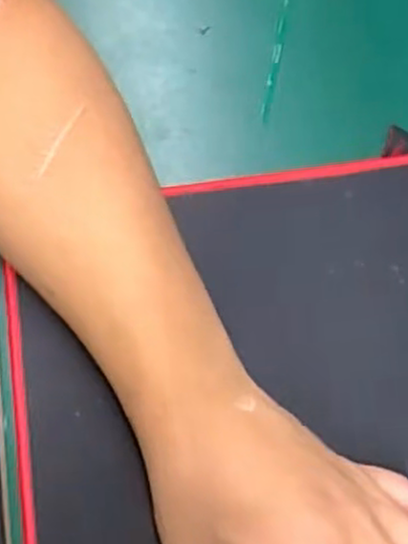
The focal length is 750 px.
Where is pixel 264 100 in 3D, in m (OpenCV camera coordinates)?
(0.034, -0.096, 0.414)

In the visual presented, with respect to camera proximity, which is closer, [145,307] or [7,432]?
[145,307]

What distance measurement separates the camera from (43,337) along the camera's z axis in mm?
370

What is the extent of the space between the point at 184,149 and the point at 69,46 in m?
0.099

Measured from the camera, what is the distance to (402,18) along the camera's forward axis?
429 millimetres

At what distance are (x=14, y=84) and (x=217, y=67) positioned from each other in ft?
0.446

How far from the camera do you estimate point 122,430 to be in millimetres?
368

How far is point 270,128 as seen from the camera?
1.348ft

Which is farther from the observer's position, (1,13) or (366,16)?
(366,16)

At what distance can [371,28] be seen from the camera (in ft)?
1.397

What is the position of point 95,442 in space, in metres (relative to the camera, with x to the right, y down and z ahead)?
(-0.052, 0.081, 0.371)

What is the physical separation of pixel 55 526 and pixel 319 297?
17.1 cm

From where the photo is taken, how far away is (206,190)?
1.318ft

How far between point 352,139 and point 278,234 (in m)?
0.067

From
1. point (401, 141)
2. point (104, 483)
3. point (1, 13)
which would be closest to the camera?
point (1, 13)

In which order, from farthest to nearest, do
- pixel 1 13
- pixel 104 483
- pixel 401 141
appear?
pixel 401 141 > pixel 104 483 > pixel 1 13

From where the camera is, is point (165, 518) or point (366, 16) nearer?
point (165, 518)

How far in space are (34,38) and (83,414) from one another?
0.590ft

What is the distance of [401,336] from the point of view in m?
0.392

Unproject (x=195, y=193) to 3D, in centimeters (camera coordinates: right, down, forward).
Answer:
(-0.5, -4.3, 40.2)

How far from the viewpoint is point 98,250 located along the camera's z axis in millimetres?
330

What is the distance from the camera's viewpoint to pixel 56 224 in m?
0.329

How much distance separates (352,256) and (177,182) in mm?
100
